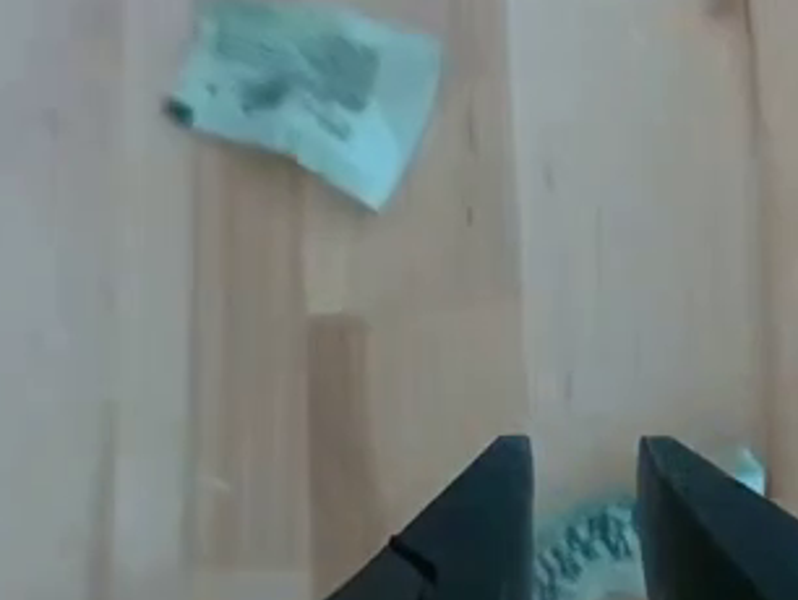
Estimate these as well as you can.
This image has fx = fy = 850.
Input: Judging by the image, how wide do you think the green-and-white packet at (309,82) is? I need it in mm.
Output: About 31 millimeters.
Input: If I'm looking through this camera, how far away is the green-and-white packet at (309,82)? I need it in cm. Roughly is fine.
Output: The camera is 16 centimeters from the green-and-white packet at (309,82).
